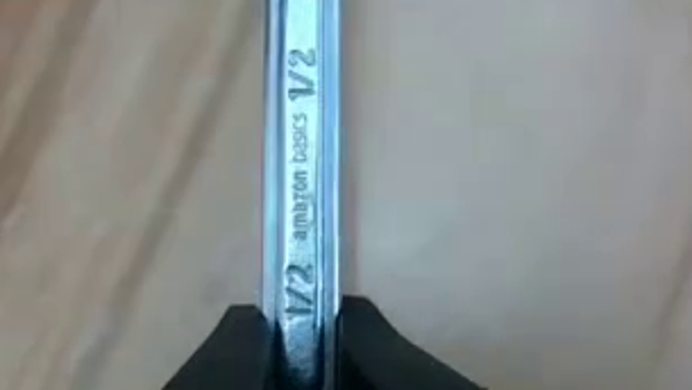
From the viewpoint of this shot, is the point at x=615, y=91 under 3 inches away? Answer: no
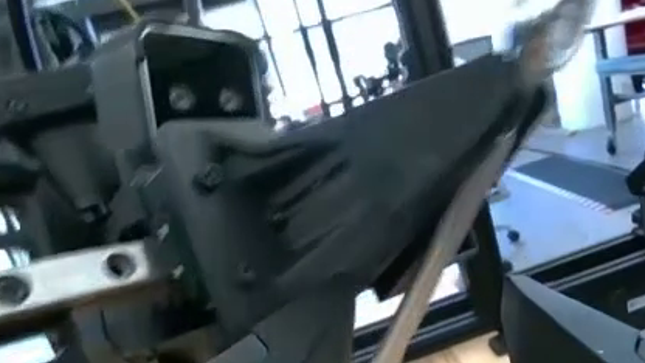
From the viewpoint of this shot, is the point at x=461, y=140 under 9.1 inches away? Answer: yes
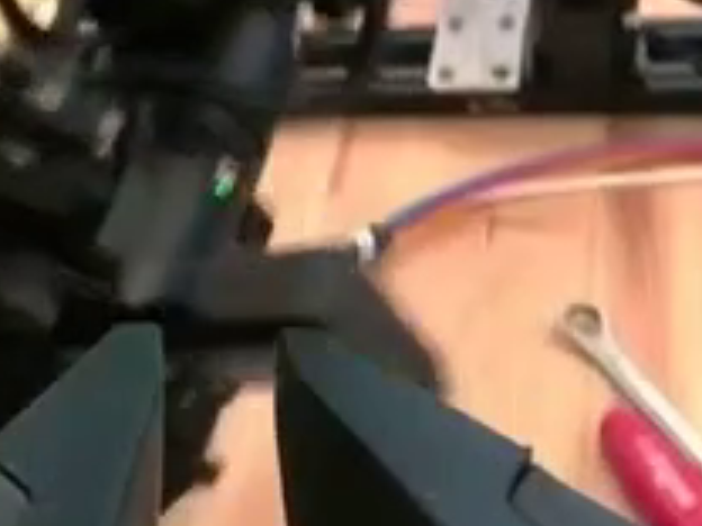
From the viewpoint of this shot, is the point at x=150, y=244 under 23 inches away? Answer: yes
